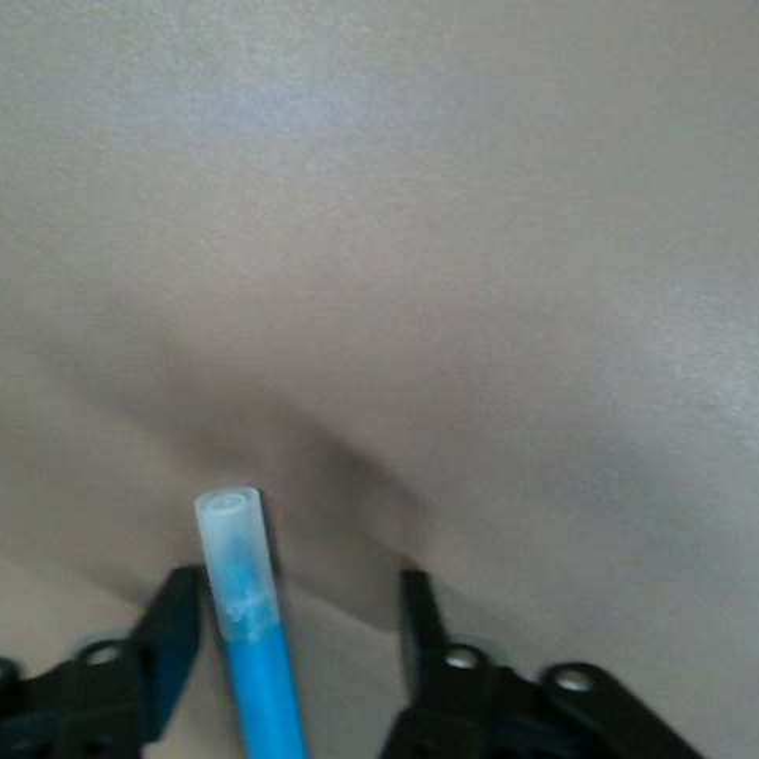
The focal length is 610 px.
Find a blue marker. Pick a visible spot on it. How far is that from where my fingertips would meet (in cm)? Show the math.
Where the fingertips would meet: at (303, 604), depth ≈ 16.4 cm
Blue marker: at (233, 530), depth ≈ 14.4 cm
Forward = object depth - fingertip depth = 14.4 - 16.4 = -2.0 cm
Right of the fingertips ≈ -1.5 cm
Down from the fingertips ≈ -2.5 cm
Total distance = sqrt(forward^2 + right^2 + down^2) = sqrt((-2.0)^2 + (-1.5)^2 + (-2.5)^2) = 3.5 cm
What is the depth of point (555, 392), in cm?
14.4
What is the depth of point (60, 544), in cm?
15.8
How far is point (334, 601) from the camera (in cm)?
15.9
